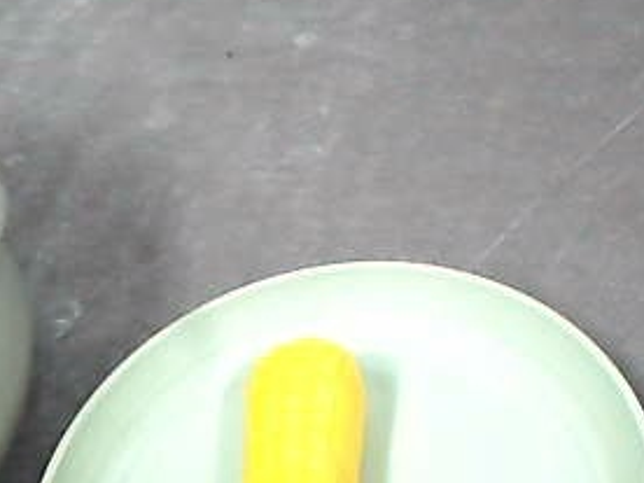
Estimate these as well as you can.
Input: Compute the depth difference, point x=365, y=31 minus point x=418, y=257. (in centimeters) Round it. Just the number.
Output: 12
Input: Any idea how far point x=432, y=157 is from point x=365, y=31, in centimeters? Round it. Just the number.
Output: 11
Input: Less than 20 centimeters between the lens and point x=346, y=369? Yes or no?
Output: No.
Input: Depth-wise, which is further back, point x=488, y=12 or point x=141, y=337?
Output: point x=488, y=12
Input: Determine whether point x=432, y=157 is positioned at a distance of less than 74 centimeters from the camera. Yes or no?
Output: Yes.
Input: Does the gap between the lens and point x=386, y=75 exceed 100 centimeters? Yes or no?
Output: No.
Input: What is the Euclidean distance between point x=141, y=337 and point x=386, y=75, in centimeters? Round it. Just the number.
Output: 18
